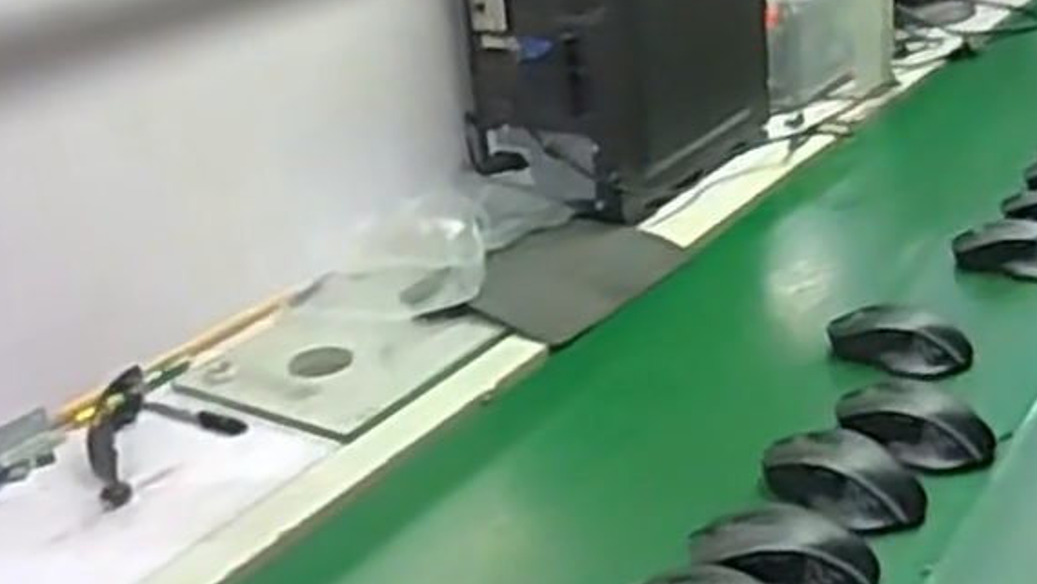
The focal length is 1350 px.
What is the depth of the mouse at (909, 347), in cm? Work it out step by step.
Endpoints: (825, 330), (974, 354)
True span ≈ 12.8 cm
Span in pixels = √((974 - 825)² + (354 - 330)²) = 151 px
Distance from the camera = focal length · true span / span in pixels = 1350 · 12.8 / 151 = 114.4 cm
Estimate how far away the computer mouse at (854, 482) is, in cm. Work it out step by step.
Endpoints: (767, 448), (926, 513)
True span ≈ 12.2 cm
Span in pixels = √((926 - 767)² + (513 - 448)²) = 172 px
Distance from the camera = focal length · true span / span in pixels = 1350 · 12.2 / 172 = 95.8 cm
